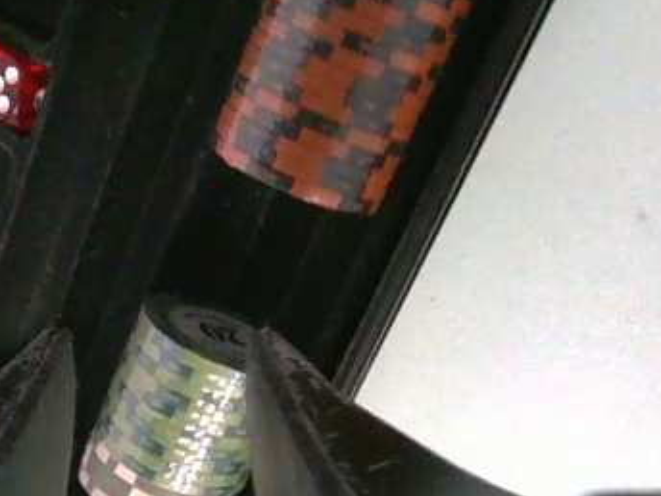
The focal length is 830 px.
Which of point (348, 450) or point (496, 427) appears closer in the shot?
point (348, 450)

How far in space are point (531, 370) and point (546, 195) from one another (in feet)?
0.135

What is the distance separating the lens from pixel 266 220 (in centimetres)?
20.8

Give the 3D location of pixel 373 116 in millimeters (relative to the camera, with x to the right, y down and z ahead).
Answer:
(8, -26, 166)

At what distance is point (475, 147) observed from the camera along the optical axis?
176 millimetres

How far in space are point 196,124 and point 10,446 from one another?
0.132 m

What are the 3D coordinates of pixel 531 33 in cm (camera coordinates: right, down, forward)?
(3.8, -4.2, 17.1)

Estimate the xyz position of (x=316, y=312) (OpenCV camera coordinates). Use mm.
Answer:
(-4, 16, 209)

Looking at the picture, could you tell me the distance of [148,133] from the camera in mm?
211

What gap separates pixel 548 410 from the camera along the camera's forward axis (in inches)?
8.19

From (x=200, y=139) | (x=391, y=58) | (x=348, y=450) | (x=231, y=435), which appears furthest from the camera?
(x=200, y=139)

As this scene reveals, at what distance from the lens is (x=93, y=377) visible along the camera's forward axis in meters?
0.219

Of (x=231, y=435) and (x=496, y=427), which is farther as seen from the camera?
(x=496, y=427)

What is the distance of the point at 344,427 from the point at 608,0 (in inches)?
5.17

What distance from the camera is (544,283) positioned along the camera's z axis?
0.669 ft

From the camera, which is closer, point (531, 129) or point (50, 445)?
point (50, 445)

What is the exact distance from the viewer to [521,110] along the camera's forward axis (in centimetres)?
19.9

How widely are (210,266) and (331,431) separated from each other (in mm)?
121

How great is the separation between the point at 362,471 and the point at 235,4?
14.3cm

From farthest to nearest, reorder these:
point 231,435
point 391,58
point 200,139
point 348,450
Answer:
point 200,139, point 231,435, point 391,58, point 348,450

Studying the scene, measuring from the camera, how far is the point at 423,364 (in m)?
0.213

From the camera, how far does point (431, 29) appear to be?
16.5cm

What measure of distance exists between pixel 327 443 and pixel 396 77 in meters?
0.090
